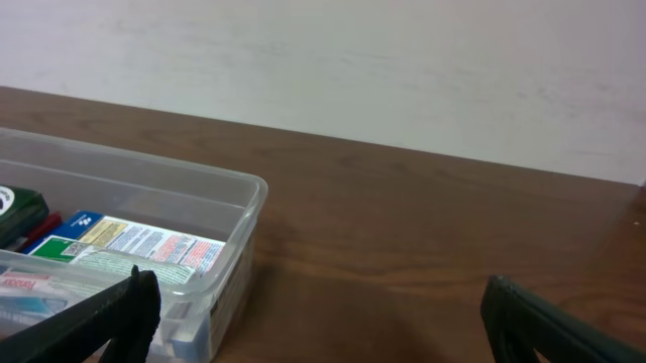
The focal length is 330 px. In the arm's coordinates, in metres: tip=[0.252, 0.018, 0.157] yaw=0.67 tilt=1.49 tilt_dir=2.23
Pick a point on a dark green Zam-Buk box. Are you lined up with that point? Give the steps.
Dark green Zam-Buk box: at (23, 206)
Going straight down, the gripper lands: below the image
Error right in the image: about -0.233 m
Error up in the image: about 0.152 m
Image right, in the arm's axes = (cos(yaw), sin(yaw)) = (cos(0.67), sin(0.67)) = (0.784, 0.621)
Image up, in the arm's axes = (-sin(yaw), cos(yaw)) = (-0.621, 0.784)
Move = error right * image right + error up * image up = -0.233 * (0.784, 0.621) + 0.152 * (-0.621, 0.784) = (-0.277, -0.026) m
New position = tip + move = (0.252, 0.018) + (-0.277, -0.026) = (-0.025, -0.008) m
Length of the move = sqrt((-0.277)^2 + (-0.026)^2) = 0.278 m
Lined up (within 0.02 m)? 0.278 >= 0.02, so no
